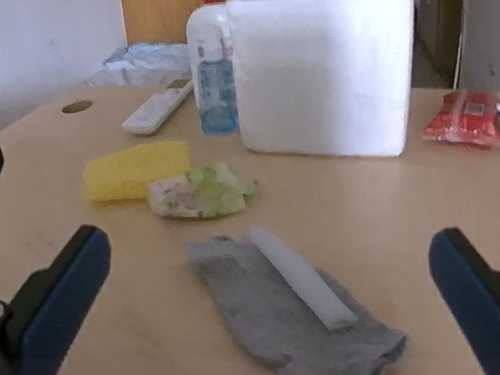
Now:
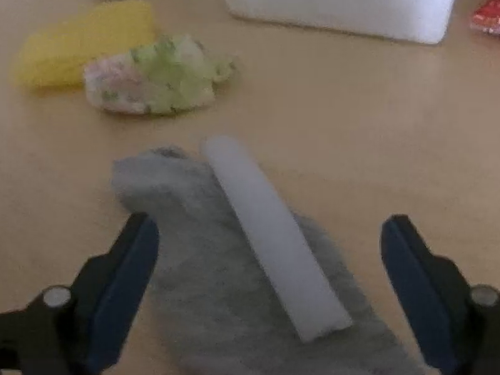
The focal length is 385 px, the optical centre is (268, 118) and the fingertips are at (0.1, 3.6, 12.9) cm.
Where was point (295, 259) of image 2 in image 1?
[317, 288]
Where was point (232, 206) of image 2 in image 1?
[272, 264]
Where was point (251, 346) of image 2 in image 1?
[297, 339]
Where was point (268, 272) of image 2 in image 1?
[301, 296]
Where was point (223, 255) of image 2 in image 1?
[270, 292]
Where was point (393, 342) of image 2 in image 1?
[386, 329]
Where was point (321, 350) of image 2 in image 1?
[342, 338]
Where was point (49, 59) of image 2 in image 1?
[116, 181]
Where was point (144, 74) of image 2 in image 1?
[196, 190]
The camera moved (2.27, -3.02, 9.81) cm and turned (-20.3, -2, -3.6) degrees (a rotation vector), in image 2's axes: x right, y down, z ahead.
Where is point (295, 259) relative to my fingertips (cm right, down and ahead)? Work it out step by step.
In image 1: (317, 288)
Lens distortion: too large to triangulate
Depth by eye ~ 13.7 cm
Right of the camera ~ 1.0 cm
Down from the camera ~ 5.3 cm
Offset = (right, down, depth) - fingertips = (1.0, 5.3, 13.7) - (0.1, 3.6, 12.9) = (0.9, 1.7, 0.8) cm
Would the fingertips close on that exact spot? maybe
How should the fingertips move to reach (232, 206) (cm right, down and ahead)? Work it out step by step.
In image 1: (272, 264)
Lens distortion: too large to triangulate
Depth by eye ~ 15.7 cm
Right of the camera = (x - centre x) * depth / focal length = (232 - 268) * 15.7 / 385 = -1.5 cm
Down from the camera = (y - centre y) * depth / focal length = (206 - 118) * 15.7 / 385 = 3.6 cm
Offset = (right, down, depth) - fingertips = (-1.5, 3.6, 15.7) - (0.1, 3.6, 12.9) = (-1.6, 0.0, 2.8) cm
Would the fingertips close on that exact spot? no
